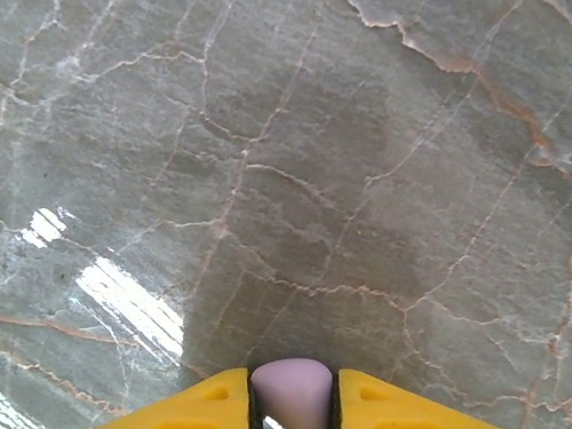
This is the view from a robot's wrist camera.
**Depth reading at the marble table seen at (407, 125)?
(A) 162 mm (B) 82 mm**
B

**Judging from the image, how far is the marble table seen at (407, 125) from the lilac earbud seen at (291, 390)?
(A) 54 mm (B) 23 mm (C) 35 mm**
A

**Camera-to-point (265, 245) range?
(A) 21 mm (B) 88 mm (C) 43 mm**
B

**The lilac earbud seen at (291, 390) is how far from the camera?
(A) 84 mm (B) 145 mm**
A

